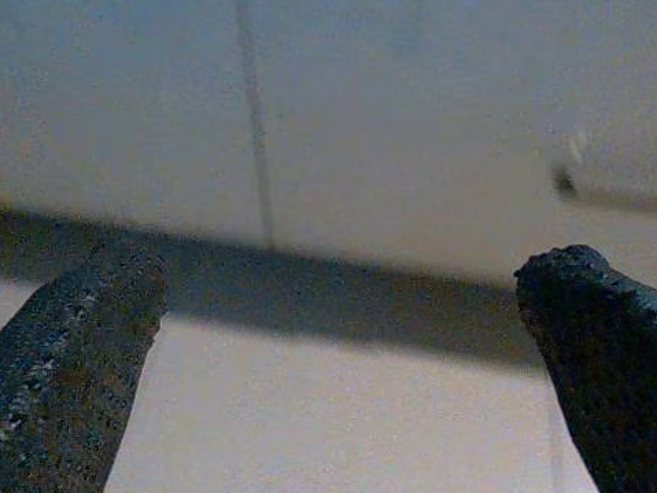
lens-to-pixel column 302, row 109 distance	56.1 cm
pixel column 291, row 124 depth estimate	58.4 cm
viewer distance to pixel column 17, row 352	6.6 cm
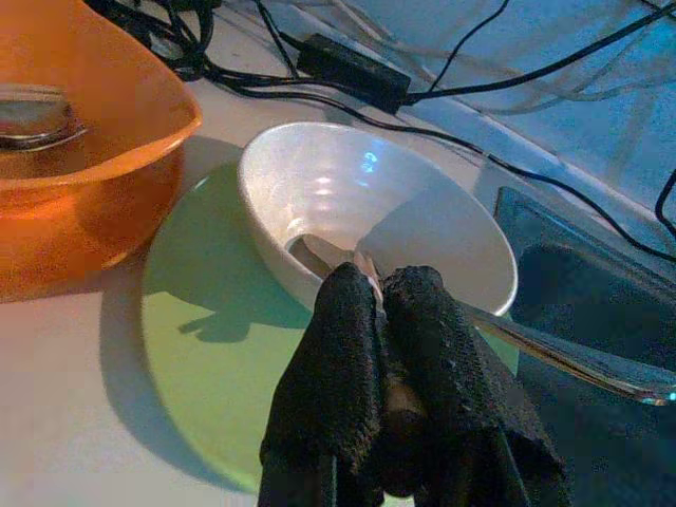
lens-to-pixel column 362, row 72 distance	46.9 cm
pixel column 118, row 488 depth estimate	15.7 cm
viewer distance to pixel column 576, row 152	48.7 cm
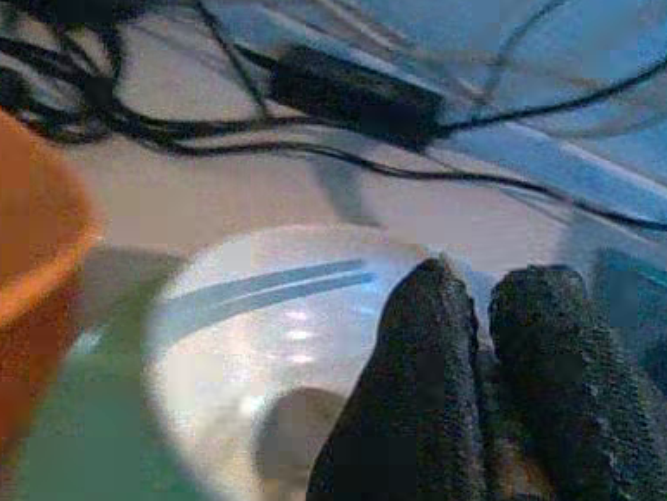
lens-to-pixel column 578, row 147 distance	51.9 cm
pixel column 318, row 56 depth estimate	53.5 cm
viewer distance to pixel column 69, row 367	26.3 cm
